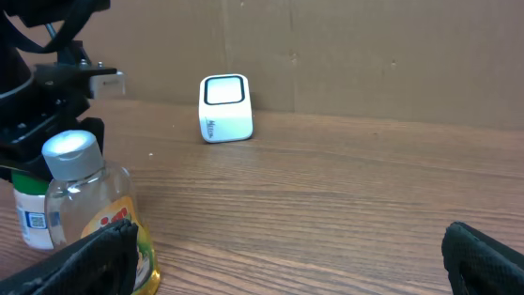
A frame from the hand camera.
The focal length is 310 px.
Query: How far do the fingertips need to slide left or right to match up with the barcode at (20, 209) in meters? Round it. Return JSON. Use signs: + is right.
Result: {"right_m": -0.24}
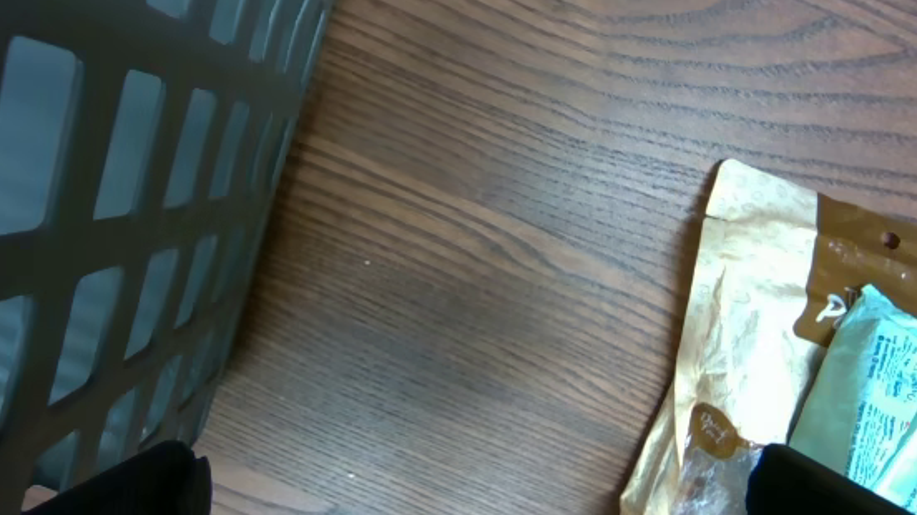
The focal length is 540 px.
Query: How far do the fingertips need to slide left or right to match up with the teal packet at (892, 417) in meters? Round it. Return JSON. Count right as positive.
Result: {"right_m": 0.16}
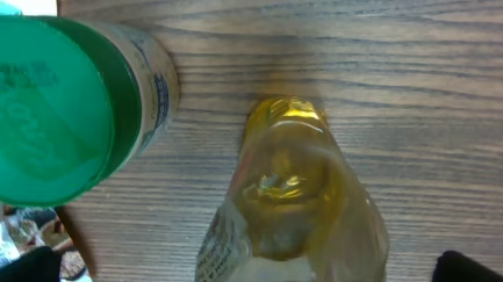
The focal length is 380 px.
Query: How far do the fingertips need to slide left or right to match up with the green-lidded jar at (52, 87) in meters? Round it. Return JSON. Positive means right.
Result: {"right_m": -0.07}
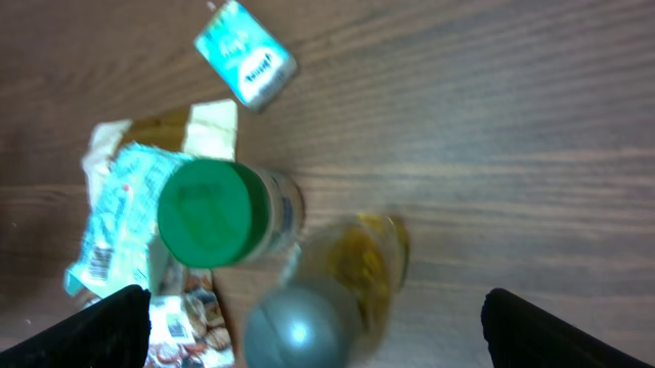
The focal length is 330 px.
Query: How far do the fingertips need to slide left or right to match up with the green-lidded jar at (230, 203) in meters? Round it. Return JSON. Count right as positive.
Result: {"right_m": -0.05}
